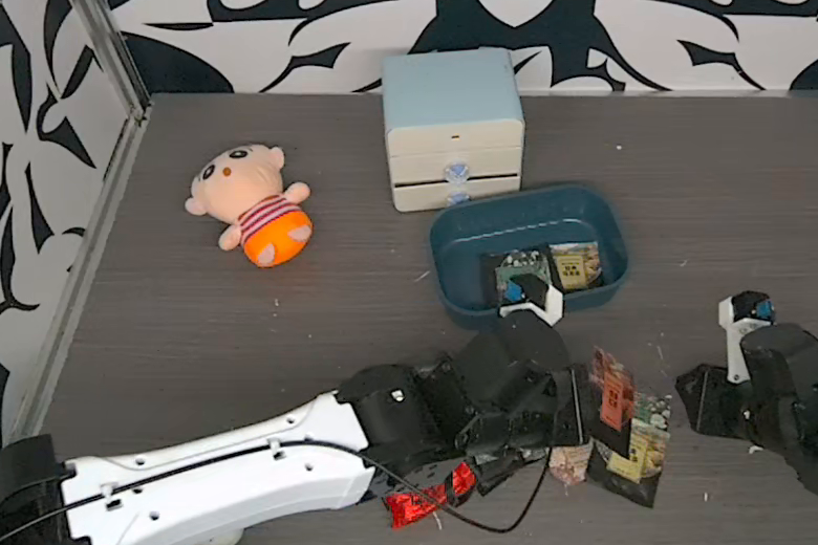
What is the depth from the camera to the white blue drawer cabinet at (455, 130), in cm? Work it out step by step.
Real size ≈ 16.6 cm
Edge pixels: (388, 135), (522, 125)
Size in pixels = √((522 − 388)² + (135 − 125)²) = 134 px
Focal length ≈ 790 px
Distance = focal length × real size ÷ size in pixels = 790 × 16.6 ÷ 134 = 97.9 cm
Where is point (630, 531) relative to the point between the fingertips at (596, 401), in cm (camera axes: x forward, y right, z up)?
8.4, 4.9, -16.0
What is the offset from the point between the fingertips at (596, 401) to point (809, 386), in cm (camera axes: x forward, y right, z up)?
-7.7, 16.8, 3.5
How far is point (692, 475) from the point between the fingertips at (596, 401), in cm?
20.5
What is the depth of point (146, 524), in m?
0.438
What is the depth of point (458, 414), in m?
0.569
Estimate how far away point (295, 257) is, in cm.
101.3
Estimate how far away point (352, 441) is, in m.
0.520
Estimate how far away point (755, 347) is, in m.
0.694
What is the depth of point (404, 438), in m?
0.533
